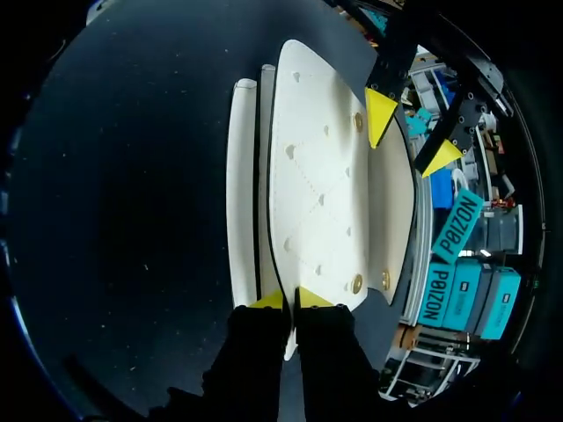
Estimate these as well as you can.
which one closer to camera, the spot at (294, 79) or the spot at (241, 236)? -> Should be the spot at (294, 79).
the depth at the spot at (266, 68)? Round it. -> Looks like 5 in.
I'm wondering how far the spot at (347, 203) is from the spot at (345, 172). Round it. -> It comes to 1 in.
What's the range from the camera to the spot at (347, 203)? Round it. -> I'd say 6 in.
